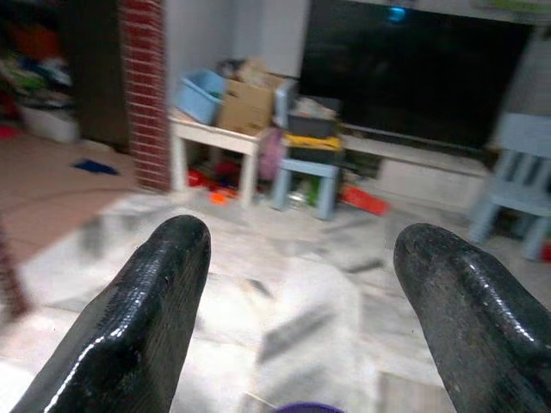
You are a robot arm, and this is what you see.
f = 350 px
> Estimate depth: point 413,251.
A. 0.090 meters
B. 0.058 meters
A
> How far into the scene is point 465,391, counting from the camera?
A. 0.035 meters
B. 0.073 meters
B
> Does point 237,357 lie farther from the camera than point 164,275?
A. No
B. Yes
B
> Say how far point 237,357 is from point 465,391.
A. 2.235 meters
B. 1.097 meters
B
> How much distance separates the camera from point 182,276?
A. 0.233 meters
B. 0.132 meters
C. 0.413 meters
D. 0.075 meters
D
